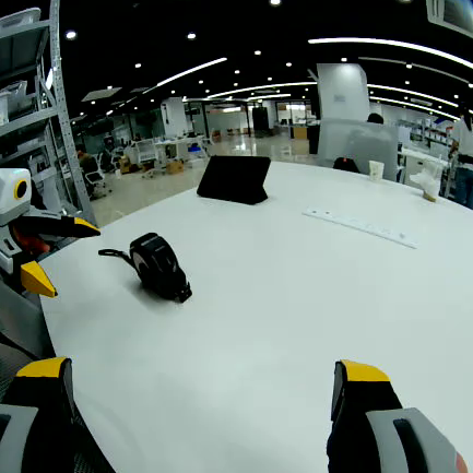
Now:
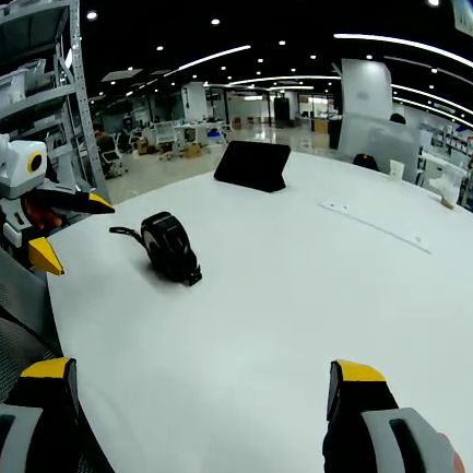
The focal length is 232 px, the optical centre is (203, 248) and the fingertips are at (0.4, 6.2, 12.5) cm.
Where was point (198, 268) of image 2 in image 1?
[188, 285]
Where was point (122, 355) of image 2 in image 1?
[121, 371]
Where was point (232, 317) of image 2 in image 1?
[224, 329]
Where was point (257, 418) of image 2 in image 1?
[256, 424]
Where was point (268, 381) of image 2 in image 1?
[264, 388]
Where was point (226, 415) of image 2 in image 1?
[226, 422]
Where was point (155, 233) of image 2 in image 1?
[144, 254]
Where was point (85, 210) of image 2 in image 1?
[72, 234]
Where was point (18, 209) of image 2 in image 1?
[7, 235]
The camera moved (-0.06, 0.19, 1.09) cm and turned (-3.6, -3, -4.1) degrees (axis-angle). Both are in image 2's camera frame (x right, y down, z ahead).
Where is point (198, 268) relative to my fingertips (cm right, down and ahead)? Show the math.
In image 1: (188, 285)
Lens distortion: small
With the camera's turn undone = (188, 285) rotated by (3.6, 3, 4.1) degrees = (198, 269)
Parallax in y = 269 - 268 = 1 px, too small to triangulate
Depth ≈ 32.8 cm
Right of the camera = (x - centre x) × depth / focal length = (198 - 203) × 32.8 / 232 = -0.7 cm
Down from the camera = (y - centre y) × depth / focal length = (268 - 248) × 32.8 / 232 = 2.8 cm
From the fingertips = (right, down, depth) - fingertips = (-0.7, 2.8, 32.8) - (0.4, 6.2, 12.5) = (-1.1, -3.4, 20.3) cm
If I closed now, would that point be between the fingertips? no
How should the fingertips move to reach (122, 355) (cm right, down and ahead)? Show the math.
In image 1: (121, 371)
Lens distortion: too large to triangulate
Depth ≈ 23.2 cm
Right of the camera ≈ -9.1 cm
Down from the camera ≈ 12.1 cm
From the fingertips = (right, down, depth) - fingertips = (-9.1, 12.1, 23.2) - (0.4, 6.2, 12.5) = (-9.5, 5.9, 10.7) cm
If I closed now, would that point be between the fingertips? no
